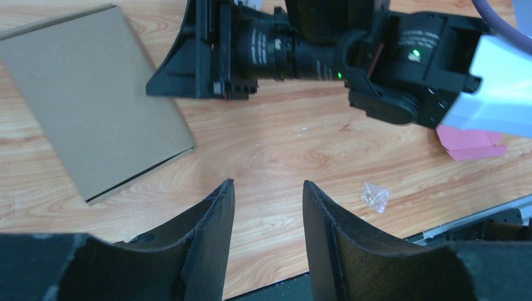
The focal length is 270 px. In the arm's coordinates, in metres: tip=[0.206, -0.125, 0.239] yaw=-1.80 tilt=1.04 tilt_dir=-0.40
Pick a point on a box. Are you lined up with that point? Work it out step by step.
Box: at (78, 63)
Where the gripper would land, going straight down: (219, 186)
Gap right in the picture ~ -0.170 m
Gap up in the picture ~ 0.136 m
Picture right, in the arm's axes = (cos(yaw), sin(yaw)) = (cos(-1.80), sin(-1.80)) = (-0.227, -0.974)
Picture up, in the arm's axes = (-sin(yaw), cos(yaw)) = (0.974, -0.227)
Move = gap right * picture right + gap up * picture up = -0.170 * (-0.227, -0.974) + 0.136 * (0.974, -0.227) = (0.171, 0.135) m
New position = tip + move = (0.206, -0.125) + (0.171, 0.135) = (0.377, 0.010) m
Distance to move = sqrt(0.171**2 + 0.135**2) = 0.218 m
Lined up (within 0.02 m)? 0.218 >= 0.02, so no
